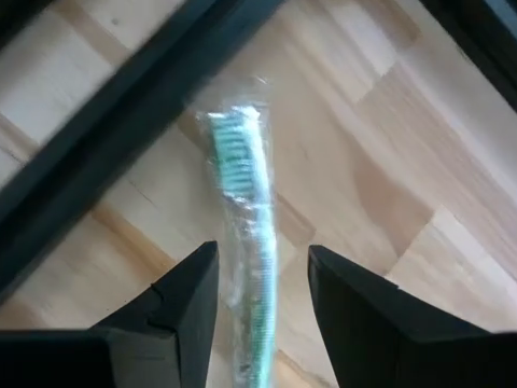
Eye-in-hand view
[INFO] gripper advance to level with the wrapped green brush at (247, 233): 0.015 metres
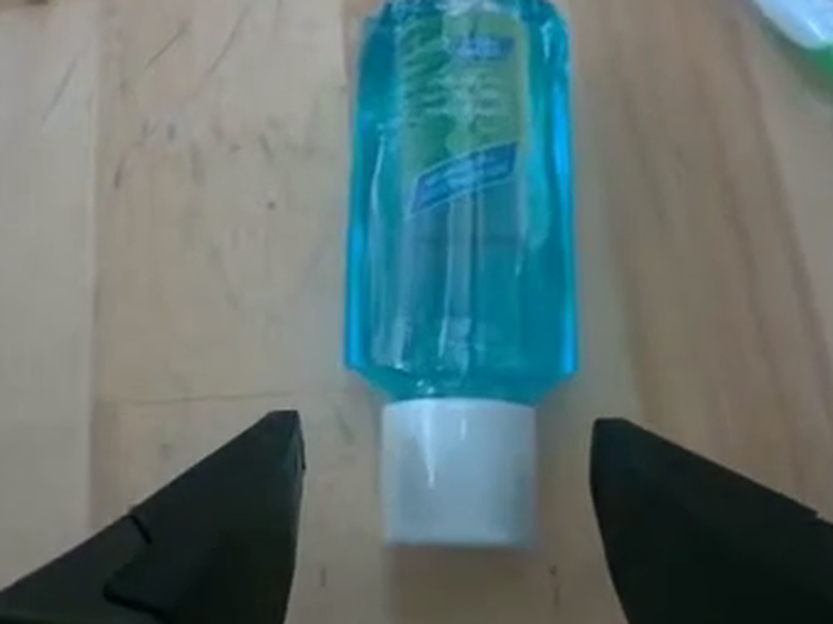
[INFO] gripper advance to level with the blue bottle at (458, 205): 0.021 metres
